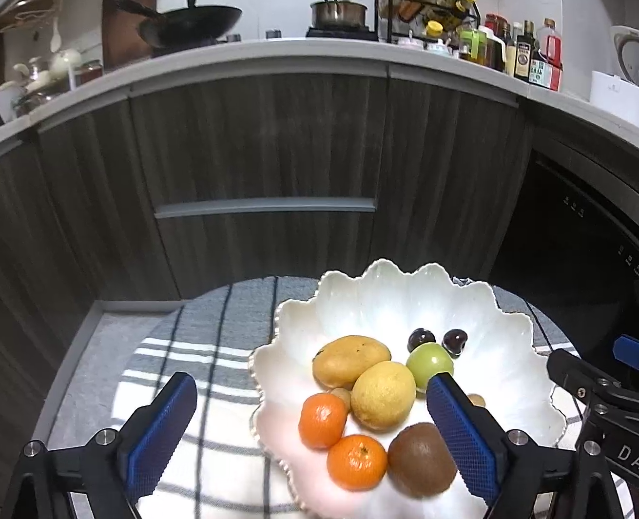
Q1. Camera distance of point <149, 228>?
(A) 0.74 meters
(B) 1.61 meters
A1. A

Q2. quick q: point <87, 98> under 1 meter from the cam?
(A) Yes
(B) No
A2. A

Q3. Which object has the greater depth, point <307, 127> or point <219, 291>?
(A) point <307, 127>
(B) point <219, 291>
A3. A

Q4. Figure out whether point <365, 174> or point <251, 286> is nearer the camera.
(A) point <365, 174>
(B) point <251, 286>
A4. B

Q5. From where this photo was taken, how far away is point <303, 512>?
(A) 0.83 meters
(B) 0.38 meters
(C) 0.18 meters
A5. C

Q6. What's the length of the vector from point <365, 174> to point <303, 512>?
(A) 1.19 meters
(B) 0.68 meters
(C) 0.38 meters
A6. B

